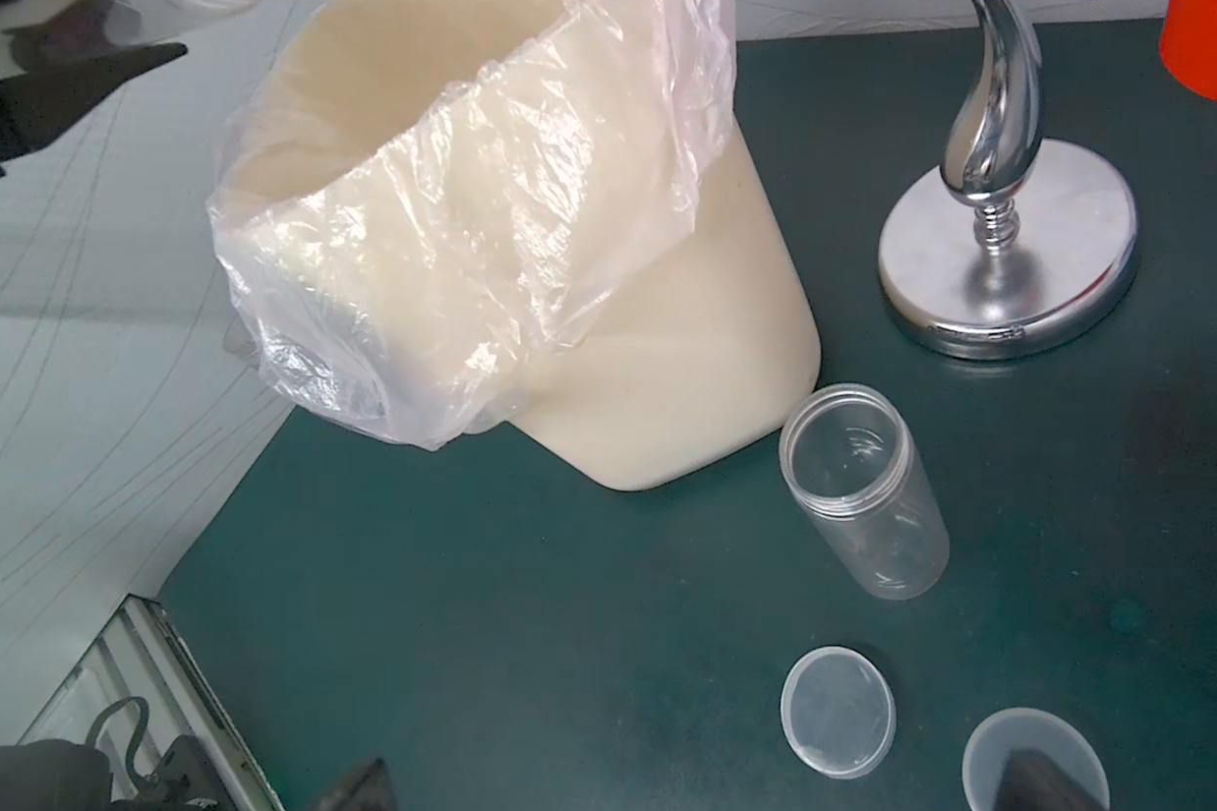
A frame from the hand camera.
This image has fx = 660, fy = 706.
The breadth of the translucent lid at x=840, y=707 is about 2.2 inches.
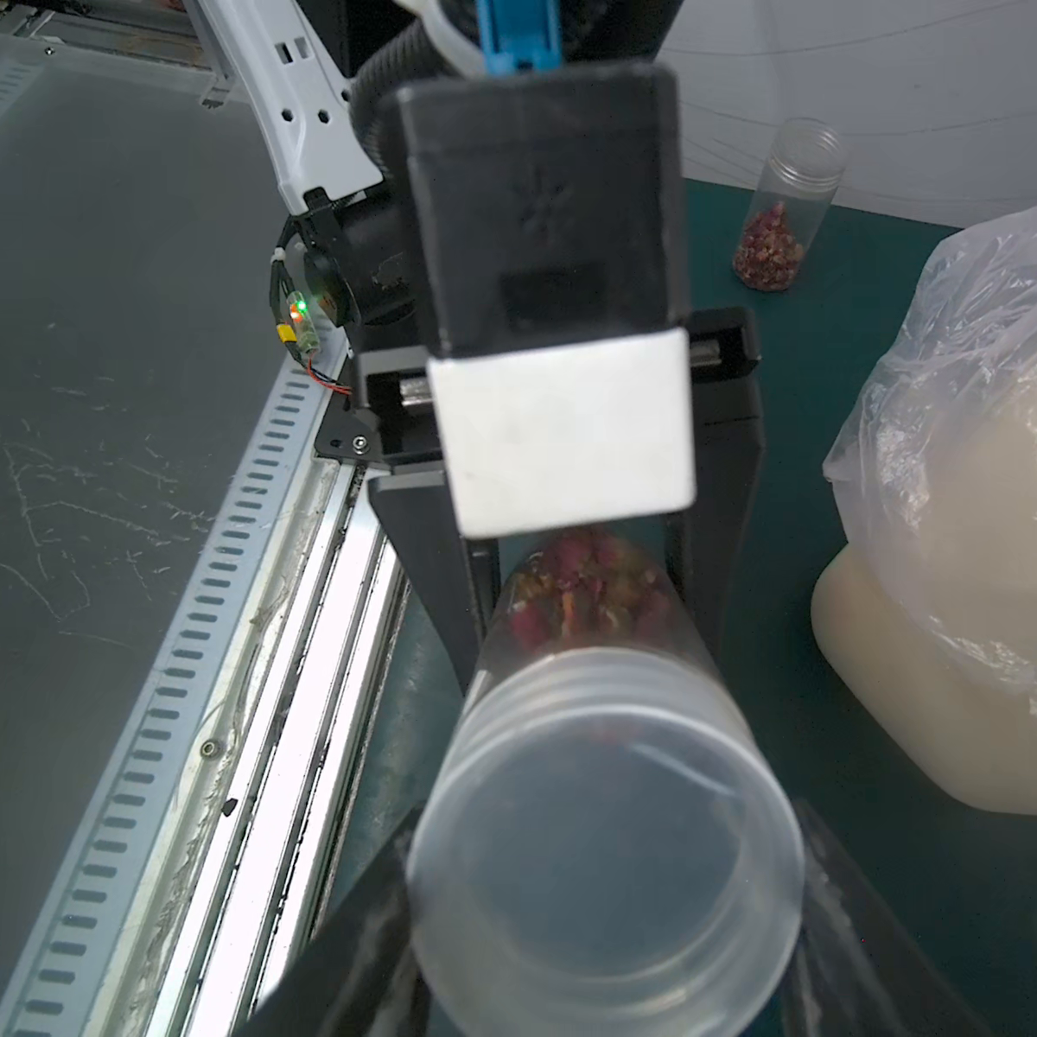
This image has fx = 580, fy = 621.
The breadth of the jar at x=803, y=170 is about 2.5 inches.
